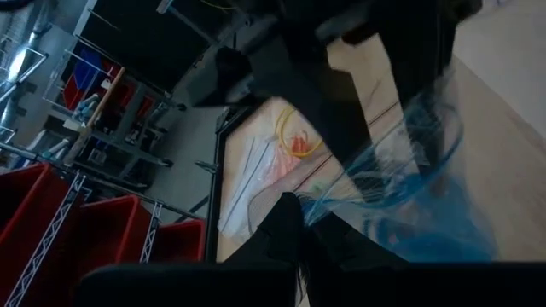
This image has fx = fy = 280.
Of point [19, 274] and point [216, 88], the lower depth value goes to point [216, 88].
The image puts point [530, 188] at a depth of 21.8 centimetres.
Point [534, 159] lies at roughly 22.4 centimetres from the camera.
